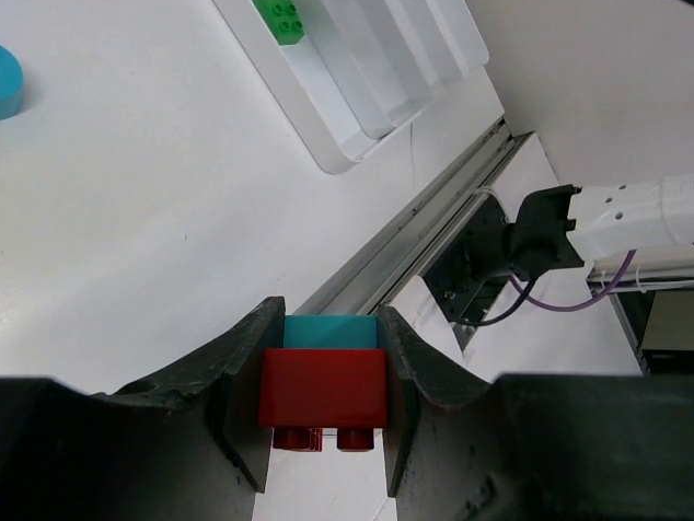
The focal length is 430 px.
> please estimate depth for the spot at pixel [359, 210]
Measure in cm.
46.3 cm
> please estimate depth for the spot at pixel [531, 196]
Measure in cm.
48.8 cm
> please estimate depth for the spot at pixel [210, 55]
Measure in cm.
37.9 cm
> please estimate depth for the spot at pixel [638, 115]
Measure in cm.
61.1 cm
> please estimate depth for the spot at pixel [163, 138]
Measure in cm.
34.4 cm
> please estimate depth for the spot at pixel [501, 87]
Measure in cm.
70.9 cm
